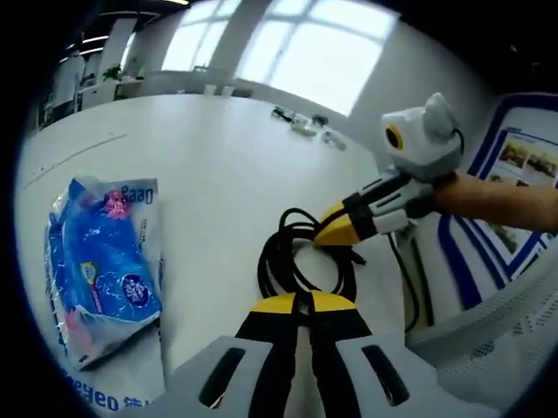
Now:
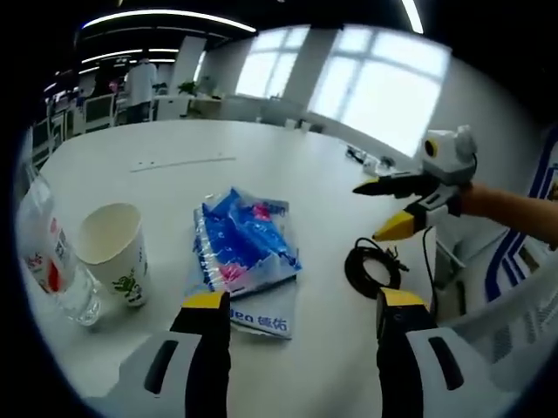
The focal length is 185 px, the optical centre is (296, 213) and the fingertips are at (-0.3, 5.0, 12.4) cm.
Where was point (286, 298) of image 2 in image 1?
[153, 358]
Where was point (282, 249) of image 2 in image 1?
[129, 272]
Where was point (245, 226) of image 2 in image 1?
[84, 240]
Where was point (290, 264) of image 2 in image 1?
[138, 303]
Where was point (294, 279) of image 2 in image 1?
[156, 326]
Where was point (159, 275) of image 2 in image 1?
out of view
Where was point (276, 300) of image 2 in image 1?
[141, 363]
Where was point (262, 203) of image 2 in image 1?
[121, 189]
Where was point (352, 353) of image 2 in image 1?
out of view
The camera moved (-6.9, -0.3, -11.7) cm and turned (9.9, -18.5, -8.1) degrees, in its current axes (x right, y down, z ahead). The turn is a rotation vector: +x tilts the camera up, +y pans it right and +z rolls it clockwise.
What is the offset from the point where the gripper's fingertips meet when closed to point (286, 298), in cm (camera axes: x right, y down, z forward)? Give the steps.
Same point in image 1: (153, 358)
Lens distortion: too large to triangulate
Depth by eye ~ 18.5 cm
Right of the camera ~ -1.1 cm
Down from the camera ~ 9.1 cm
From the fingertips = (right, down, depth) - fingertips = (-1.1, 9.1, 18.5) - (-0.3, 5.0, 12.4) = (-0.8, 4.1, 6.1) cm
Between the fingers? no
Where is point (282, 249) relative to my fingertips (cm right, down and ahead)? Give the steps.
Same point in image 1: (129, 272)
Lens distortion: too large to triangulate
Depth by eye ~ 22.2 cm
Right of the camera = (x - centre x) * depth / focal length = (282 - 296) * 22.2 / 185 = -1.7 cm
Down from the camera = (y - centre y) * depth / focal length = (249 - 213) * 22.2 / 185 = 4.3 cm
From the fingertips = (right, down, depth) - fingertips = (-1.7, 4.3, 22.2) - (-0.3, 5.0, 12.4) = (-1.4, -0.7, 9.8) cm
Between the fingers? no
